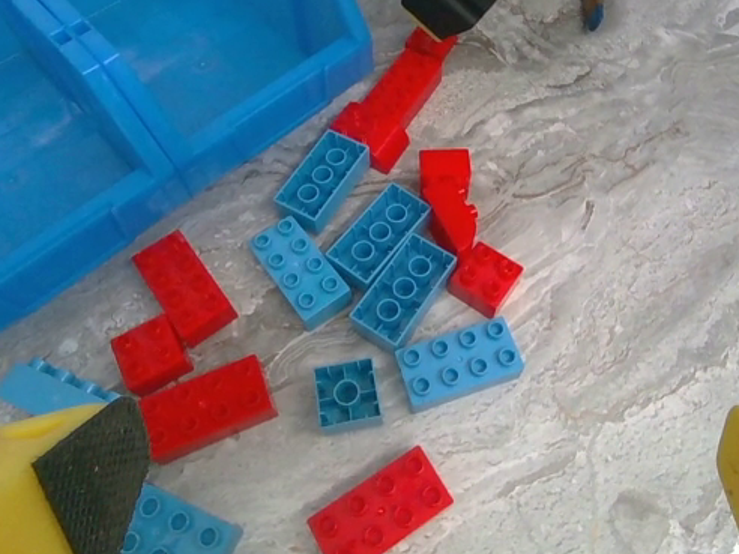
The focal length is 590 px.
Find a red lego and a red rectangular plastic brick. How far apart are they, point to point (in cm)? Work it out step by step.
Red lego: pixel (406, 494), depth ≈ 28.1 cm
Red rectangular plastic brick: pixel (190, 295), depth ≈ 33.5 cm
Gap across the image ≈ 15.3 cm
Depth gap = 33.5 - 28.1 = 5.4 cm
Distance = sqrt(gap across the image^2 + depth gap^2) = sqrt(15.3^2 + 5.4^2) = 16.2 cm
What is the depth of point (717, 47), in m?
0.468
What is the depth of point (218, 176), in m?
0.371
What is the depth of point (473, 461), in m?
0.307
